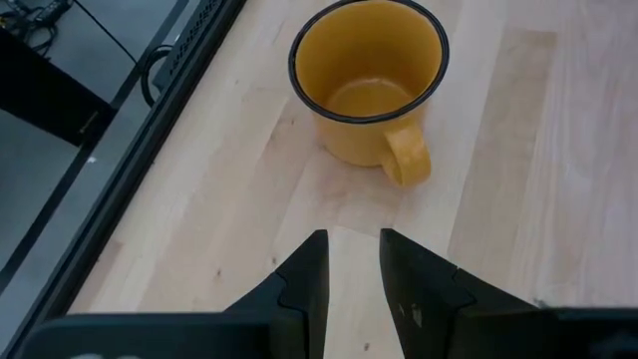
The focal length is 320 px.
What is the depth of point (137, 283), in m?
0.30
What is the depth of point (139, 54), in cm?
169.9
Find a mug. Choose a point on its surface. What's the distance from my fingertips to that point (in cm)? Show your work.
Where the fingertips would meet: at (351, 239), depth: about 11.0 cm
Mug: at (369, 58), depth: about 29.4 cm
Forward = object depth - fingertip depth = 29.4 - 11.0 = 18.4 cm
Right of the fingertips: about 3.4 cm
Down from the fingertips: about -13.3 cm
Distance = sqrt(forward^2 + right^2 + down^2) = sqrt(18.4^2 + 3.4^2 + (-13.3)^2) = 23.0 cm
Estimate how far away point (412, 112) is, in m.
0.21
